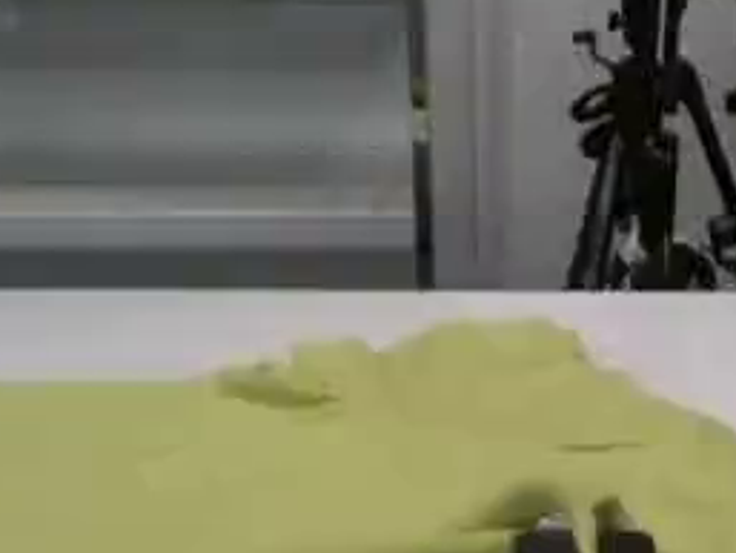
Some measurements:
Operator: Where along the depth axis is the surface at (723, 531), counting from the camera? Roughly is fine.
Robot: 31 centimetres
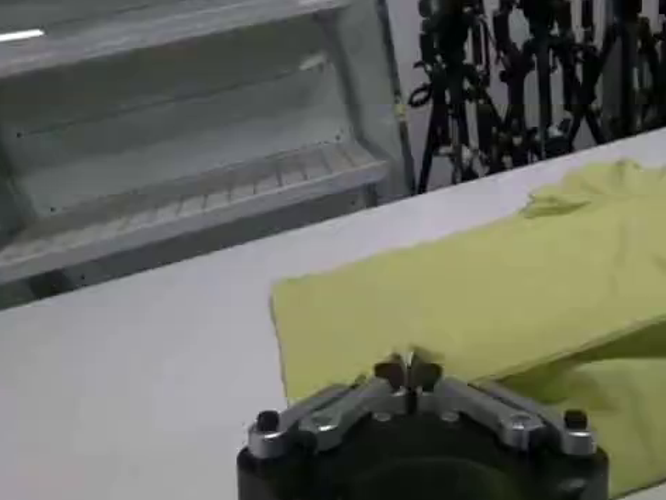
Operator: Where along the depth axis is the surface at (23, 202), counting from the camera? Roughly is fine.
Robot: 128 centimetres
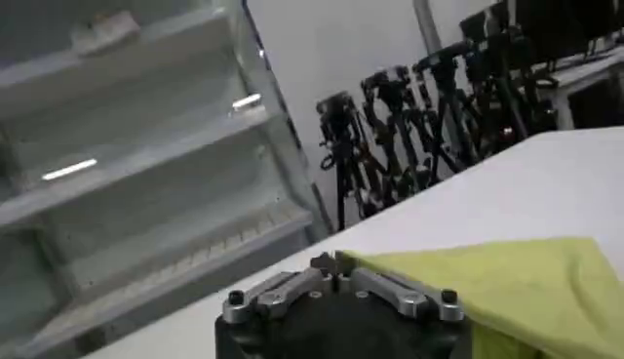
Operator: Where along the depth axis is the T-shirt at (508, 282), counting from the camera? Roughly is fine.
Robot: 29 centimetres
